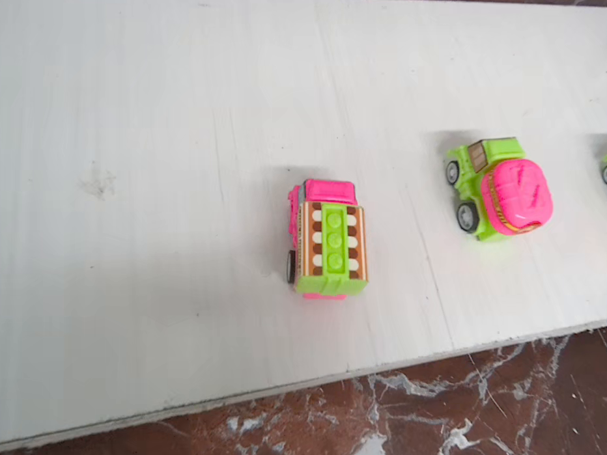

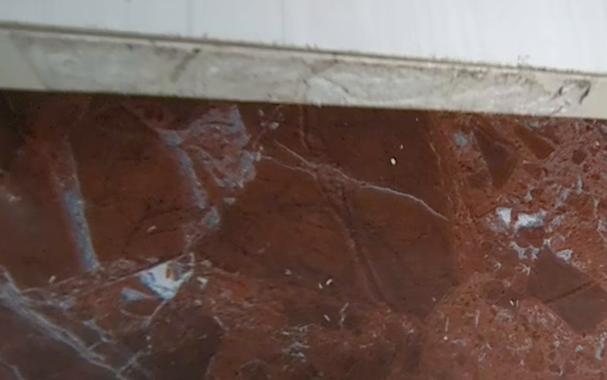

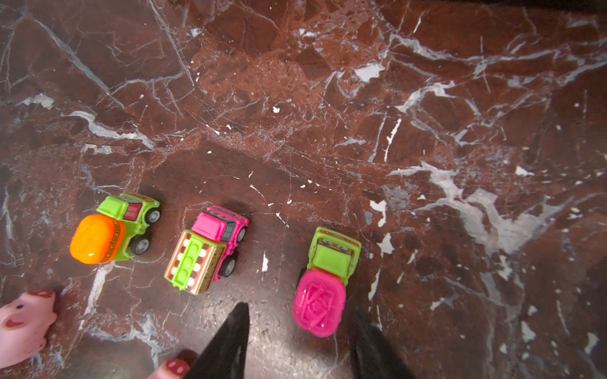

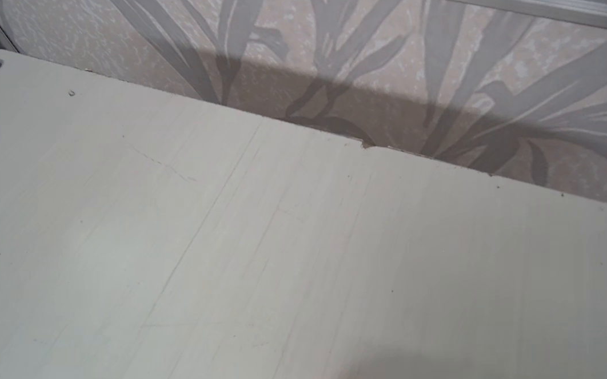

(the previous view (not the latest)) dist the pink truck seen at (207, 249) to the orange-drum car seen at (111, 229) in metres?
0.076 m
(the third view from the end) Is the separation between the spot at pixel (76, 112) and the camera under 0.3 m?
Yes
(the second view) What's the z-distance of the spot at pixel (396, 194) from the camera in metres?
0.174 m
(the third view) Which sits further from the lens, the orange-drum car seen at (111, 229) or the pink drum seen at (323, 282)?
The orange-drum car
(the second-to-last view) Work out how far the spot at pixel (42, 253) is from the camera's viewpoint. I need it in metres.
0.191 m
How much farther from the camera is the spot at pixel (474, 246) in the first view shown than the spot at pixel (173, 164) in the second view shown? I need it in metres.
0.031 m
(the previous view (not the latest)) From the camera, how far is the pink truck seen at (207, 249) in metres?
0.129 m
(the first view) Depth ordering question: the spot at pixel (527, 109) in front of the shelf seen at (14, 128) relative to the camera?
No
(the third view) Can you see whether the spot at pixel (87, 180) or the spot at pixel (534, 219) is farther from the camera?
The spot at pixel (87, 180)
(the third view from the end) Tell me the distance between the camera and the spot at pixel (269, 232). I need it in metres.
0.166 m
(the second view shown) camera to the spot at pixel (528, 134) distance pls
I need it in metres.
0.187 m
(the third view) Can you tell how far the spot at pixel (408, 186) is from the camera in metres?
0.146 m
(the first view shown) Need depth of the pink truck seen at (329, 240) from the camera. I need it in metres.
0.158 m
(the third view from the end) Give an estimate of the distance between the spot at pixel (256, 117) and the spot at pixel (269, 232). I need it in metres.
0.037 m
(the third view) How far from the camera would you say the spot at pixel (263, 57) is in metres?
0.190 m
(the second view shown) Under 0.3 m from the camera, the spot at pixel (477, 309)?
Yes
